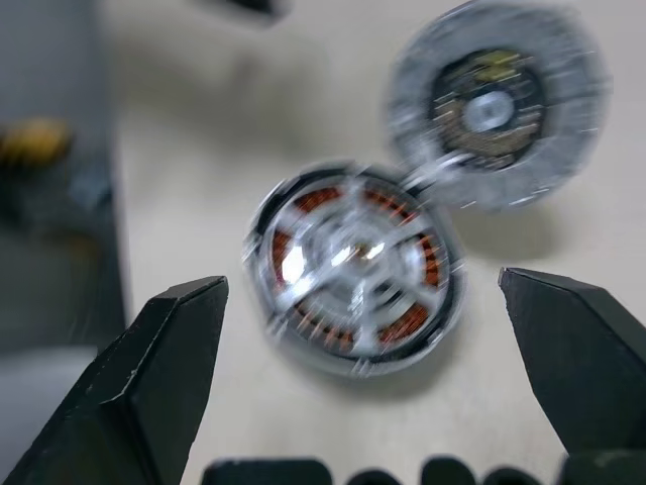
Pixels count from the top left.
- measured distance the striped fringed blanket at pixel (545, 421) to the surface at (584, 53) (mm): not in this picture
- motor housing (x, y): (292, 302)
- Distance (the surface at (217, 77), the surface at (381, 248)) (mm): 143
